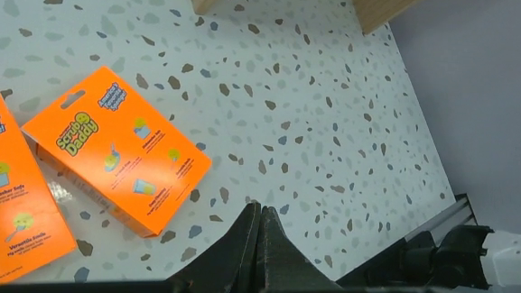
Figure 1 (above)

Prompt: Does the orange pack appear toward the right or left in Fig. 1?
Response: left

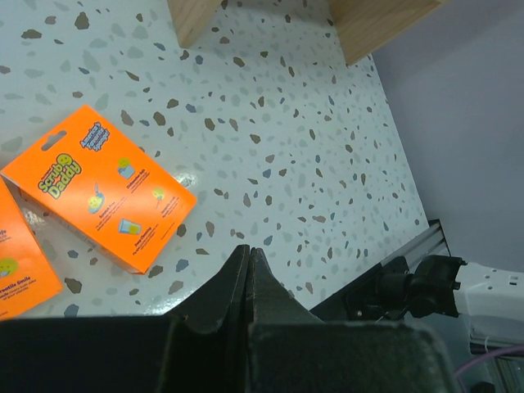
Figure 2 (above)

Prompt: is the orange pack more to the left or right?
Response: left

